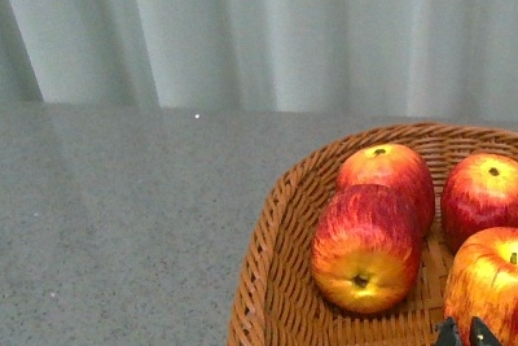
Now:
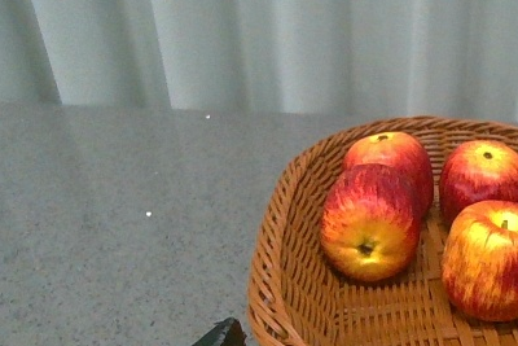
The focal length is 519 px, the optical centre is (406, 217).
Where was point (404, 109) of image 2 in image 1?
[404, 107]
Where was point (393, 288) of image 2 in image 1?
[390, 320]
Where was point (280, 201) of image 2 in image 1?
[267, 228]
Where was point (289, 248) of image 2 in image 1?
[276, 283]
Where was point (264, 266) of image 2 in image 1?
[246, 310]
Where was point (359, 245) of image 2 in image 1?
[353, 277]
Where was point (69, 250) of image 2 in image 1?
[43, 273]
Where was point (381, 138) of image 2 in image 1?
[378, 152]
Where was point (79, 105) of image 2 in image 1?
[62, 103]
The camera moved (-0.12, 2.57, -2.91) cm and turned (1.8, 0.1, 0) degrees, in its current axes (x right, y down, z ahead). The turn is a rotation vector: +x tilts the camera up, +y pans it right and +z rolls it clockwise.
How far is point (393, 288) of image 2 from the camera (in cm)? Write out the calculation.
In image 1: (390, 320)
Lens distortion: small
With the camera's turn undone = (390, 320) rotated by (-1.8, -0.1, 0) degrees = (389, 337)
Parallax in y = 337 − 288 = 49 px
Pixels from centre = 337 − 217 = 120 px
Depth = (focal length × move down − pixels from centre × move ahead) ÷ parallax = (519 × 2.57 − 120 × (-2.91)) ÷ 49 = (1333.83 − (-349.2)) ÷ 49 = 1683.03 ÷ 49 = 34.3 cm
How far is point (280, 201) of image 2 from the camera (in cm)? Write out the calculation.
In image 1: (267, 228)
Lens distortion: small
With the camera's turn undone = (267, 228) rotated by (-1.8, -0.1, 0) degrees = (266, 244)
Parallax in y = 244 − 201 = 43 px
Pixels from centre = 244 − 217 = 27 px
Depth = (focal length × move down − pixels from centre × move ahead) ÷ parallax = (519 × 2.57 − 27 × (-2.91)) ÷ 43 = (1333.83 − (-78.57)) ÷ 43 = 1412.4 ÷ 43 = 32.8 cm
